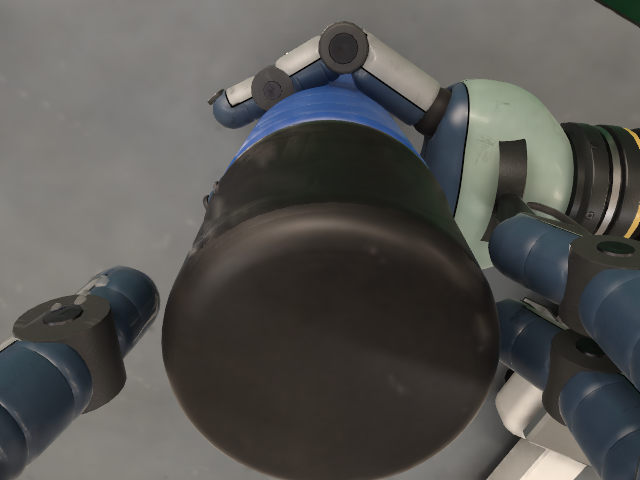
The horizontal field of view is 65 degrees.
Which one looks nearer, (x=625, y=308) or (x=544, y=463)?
(x=625, y=308)

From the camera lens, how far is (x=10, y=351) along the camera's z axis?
9.0 centimetres

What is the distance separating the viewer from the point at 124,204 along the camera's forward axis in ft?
1.204

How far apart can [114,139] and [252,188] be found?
28.2cm

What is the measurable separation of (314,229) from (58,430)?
0.059m

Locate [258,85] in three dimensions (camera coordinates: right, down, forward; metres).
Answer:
(-0.026, -0.065, 0.213)

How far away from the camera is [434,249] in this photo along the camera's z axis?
88 mm

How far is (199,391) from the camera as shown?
9.9 cm

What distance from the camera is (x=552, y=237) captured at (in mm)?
107

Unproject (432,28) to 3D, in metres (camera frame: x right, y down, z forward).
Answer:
(0.071, -0.134, 0.320)

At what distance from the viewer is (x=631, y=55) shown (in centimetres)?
32.5

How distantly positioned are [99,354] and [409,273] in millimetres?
64

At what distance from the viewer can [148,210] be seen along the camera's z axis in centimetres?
36.9

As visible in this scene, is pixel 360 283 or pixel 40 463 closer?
pixel 360 283

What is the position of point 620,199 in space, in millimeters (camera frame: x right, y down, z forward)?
(127, -17, 213)

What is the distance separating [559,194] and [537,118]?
0.110ft

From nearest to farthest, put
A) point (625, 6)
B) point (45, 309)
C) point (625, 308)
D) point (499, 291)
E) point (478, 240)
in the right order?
1. point (625, 308)
2. point (45, 309)
3. point (478, 240)
4. point (499, 291)
5. point (625, 6)

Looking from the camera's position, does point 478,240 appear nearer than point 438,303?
No

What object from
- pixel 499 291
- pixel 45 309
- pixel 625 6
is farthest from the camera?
pixel 625 6

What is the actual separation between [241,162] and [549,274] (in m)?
0.082

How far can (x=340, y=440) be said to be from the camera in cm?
10.3

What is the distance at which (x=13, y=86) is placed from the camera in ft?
1.099

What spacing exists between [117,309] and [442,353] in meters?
0.070
